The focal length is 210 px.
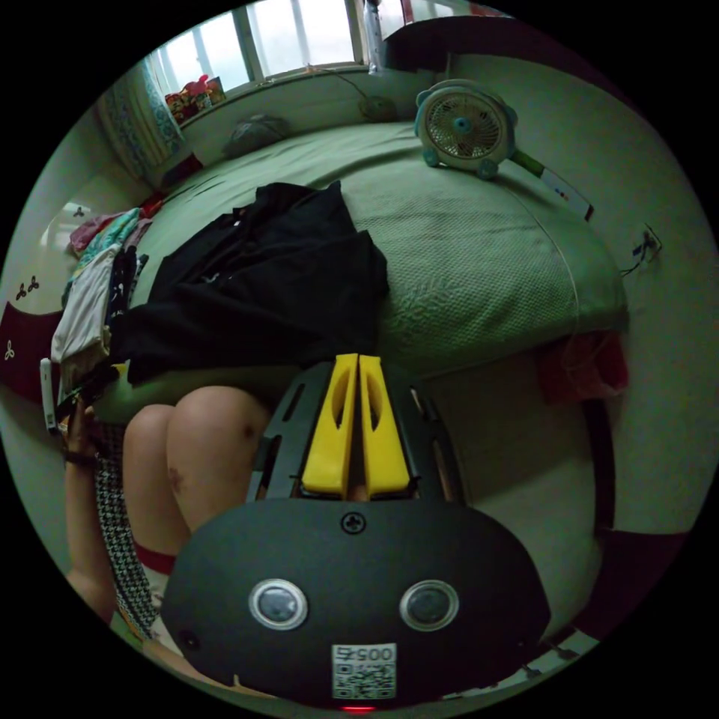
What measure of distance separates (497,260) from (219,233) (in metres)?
0.71

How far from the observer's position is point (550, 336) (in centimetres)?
35.4

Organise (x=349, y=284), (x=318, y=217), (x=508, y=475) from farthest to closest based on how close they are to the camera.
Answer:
(x=508, y=475), (x=318, y=217), (x=349, y=284)

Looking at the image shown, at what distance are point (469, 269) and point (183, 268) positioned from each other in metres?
0.69

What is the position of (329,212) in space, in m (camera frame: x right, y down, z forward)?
(-0.074, -0.342, 0.395)

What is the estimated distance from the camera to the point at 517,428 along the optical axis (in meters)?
0.75

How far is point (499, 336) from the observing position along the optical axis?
1.111 feet

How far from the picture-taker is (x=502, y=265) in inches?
13.29

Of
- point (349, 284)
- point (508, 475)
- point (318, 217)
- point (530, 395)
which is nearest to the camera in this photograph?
point (349, 284)

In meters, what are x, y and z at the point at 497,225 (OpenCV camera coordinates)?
(0.317, -0.329, 0.371)

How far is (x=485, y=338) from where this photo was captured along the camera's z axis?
33.9 cm

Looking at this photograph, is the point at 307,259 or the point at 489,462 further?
the point at 489,462

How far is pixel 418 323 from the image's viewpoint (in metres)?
0.32

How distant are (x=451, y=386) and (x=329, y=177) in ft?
2.85

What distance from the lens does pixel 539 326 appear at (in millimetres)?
332

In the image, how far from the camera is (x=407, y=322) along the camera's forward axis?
1.055 feet

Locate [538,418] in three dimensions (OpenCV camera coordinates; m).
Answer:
(0.810, 0.243, 0.755)

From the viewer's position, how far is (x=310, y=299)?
0.32m

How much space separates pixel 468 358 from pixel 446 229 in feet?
0.91

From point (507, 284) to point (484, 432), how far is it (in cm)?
66.0

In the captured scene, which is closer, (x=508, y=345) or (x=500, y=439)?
(x=508, y=345)

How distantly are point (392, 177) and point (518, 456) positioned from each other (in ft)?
3.72
